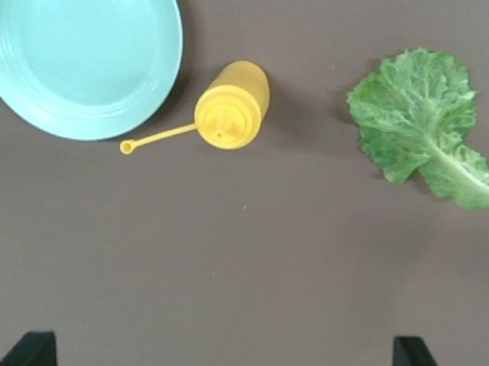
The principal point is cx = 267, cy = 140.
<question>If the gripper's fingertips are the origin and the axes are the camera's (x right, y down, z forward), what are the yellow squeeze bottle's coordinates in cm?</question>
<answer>(-1.4, -8.3, 23.9)</answer>
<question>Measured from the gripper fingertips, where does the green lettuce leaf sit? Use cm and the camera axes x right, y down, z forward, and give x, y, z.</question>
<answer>(14.4, -8.3, 35.6)</answer>
